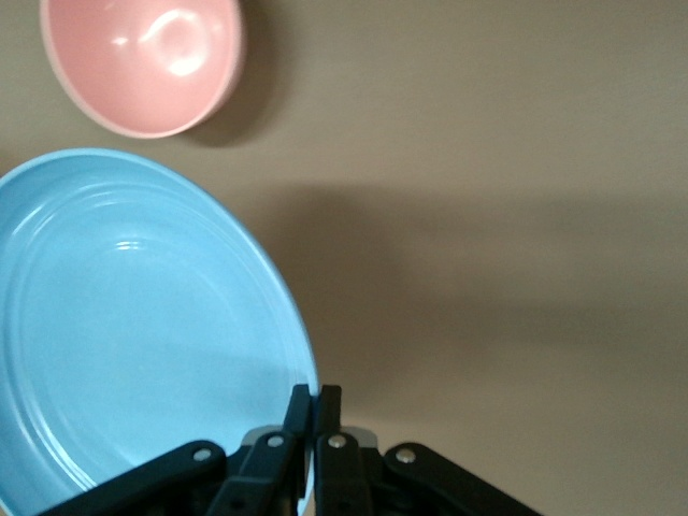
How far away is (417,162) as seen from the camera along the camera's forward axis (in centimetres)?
31.8

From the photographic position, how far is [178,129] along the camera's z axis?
0.280m

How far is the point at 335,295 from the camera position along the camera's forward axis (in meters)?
0.355

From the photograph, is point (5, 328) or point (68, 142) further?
point (68, 142)

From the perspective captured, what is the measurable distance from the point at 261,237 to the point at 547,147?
0.765 ft

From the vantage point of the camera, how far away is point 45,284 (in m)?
0.180

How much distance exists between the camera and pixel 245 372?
171mm

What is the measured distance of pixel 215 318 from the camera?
6.71 inches

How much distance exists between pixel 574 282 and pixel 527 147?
0.368ft

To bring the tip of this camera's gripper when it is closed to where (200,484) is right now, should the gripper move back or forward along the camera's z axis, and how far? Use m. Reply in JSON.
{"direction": "back", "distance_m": 0.061}

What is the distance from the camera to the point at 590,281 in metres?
0.324

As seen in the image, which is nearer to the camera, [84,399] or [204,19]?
[84,399]

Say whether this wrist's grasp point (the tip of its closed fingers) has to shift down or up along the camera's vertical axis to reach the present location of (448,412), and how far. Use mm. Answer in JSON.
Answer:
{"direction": "down", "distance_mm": 77}

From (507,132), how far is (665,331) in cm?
20.3

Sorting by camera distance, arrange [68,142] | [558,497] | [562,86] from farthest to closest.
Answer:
[558,497] > [68,142] > [562,86]

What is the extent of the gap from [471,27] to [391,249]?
17.1 cm

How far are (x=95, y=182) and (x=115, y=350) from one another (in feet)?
0.241

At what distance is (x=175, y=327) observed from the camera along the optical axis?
0.574 feet

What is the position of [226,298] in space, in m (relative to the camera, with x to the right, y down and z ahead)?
(-0.048, 0.015, 0.167)

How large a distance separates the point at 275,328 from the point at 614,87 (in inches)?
11.37

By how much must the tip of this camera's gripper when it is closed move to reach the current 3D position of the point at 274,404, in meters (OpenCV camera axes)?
(-0.018, -0.001, 0.004)

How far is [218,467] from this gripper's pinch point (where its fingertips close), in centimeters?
6.1

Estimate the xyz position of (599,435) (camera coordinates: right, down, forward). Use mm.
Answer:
(220, 153, 358)

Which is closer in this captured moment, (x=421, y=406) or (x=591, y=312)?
(x=591, y=312)

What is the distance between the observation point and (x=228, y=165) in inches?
13.40

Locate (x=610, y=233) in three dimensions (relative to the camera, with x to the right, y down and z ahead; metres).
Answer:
(0.200, -0.020, 0.313)

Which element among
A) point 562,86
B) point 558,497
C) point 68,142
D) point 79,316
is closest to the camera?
point 79,316
